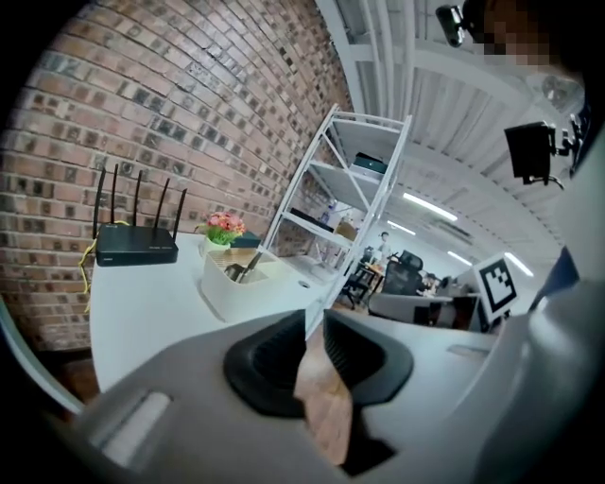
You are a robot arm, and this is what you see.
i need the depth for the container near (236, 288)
It's about 24.9 cm away.
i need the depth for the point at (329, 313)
It's about 10.1 cm away.
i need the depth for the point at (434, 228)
It's about 375.2 cm away.
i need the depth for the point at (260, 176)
It's about 75.3 cm away.
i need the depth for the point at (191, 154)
It's about 41.9 cm away.
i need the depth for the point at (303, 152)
It's about 93.3 cm away.
